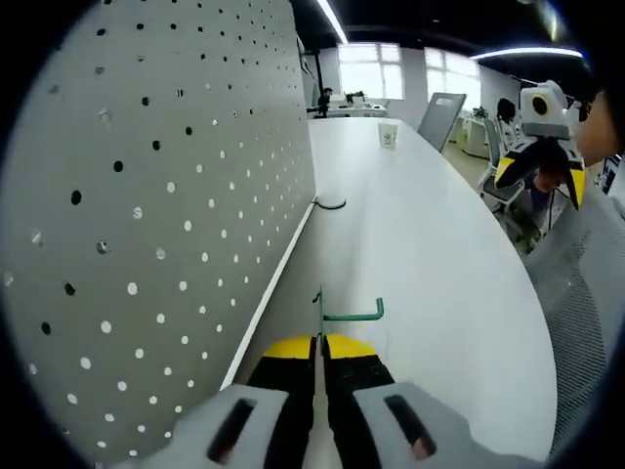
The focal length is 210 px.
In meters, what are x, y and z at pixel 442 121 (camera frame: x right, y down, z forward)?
(0.526, -0.486, 0.634)

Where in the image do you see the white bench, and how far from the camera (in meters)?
[439,244], 0.251 meters

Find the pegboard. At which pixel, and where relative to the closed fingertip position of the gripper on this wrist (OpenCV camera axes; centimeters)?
(147, 224), offset (-8.2, -5.8, -4.6)

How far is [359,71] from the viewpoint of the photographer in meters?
4.058

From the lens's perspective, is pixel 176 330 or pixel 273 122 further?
pixel 273 122

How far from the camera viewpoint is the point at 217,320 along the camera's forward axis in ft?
0.445

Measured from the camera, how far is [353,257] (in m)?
0.254

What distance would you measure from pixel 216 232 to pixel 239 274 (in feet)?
0.156

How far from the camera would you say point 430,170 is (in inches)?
18.35

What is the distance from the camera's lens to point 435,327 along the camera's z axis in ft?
0.536

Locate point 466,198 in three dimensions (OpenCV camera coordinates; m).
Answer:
(0.314, -0.084, 0.342)

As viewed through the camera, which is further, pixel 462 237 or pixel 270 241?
pixel 462 237

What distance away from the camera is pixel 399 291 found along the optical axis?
0.672 feet

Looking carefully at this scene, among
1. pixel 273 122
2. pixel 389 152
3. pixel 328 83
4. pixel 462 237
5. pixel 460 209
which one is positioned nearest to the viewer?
pixel 273 122

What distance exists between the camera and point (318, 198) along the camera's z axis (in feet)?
1.261

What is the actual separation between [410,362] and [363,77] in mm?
6064

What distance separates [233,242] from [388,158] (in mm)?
536

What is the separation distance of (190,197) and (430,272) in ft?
0.813

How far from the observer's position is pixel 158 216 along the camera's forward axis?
8.5cm

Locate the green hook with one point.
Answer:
[353, 318]
